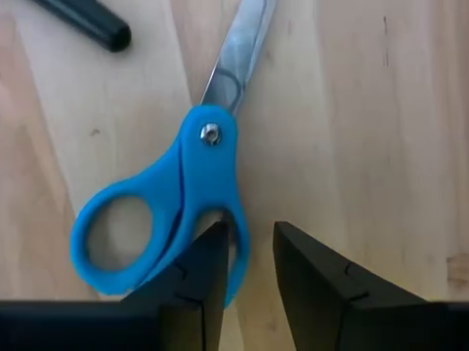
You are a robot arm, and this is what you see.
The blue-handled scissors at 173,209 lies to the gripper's left.
